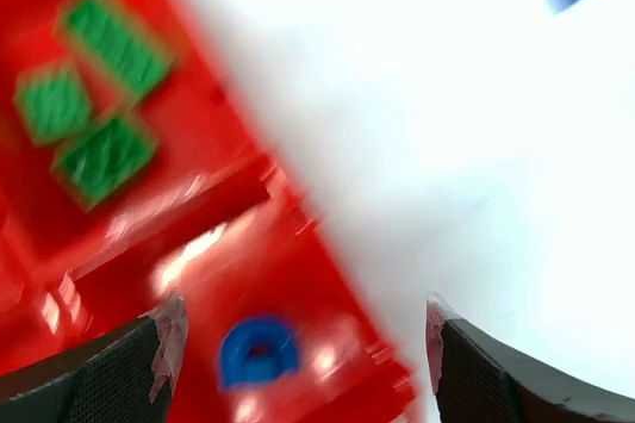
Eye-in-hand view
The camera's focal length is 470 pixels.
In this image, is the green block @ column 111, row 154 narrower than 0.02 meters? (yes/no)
No
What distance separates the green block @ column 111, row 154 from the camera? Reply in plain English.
The distance between the lens and the green block @ column 111, row 154 is 26 centimeters.
